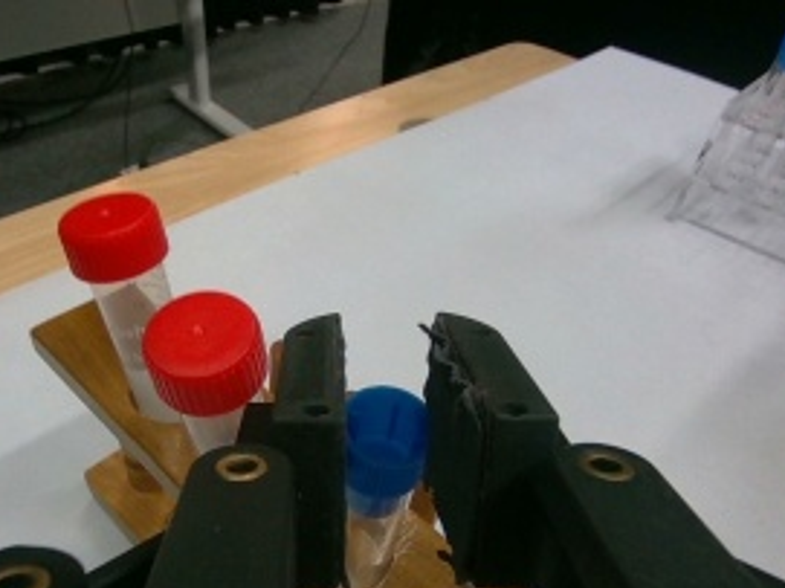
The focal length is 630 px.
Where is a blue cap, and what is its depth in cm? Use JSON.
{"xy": [389, 427], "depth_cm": 9.1}
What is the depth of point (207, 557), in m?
0.058
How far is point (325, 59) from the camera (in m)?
2.189
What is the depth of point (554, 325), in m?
0.317
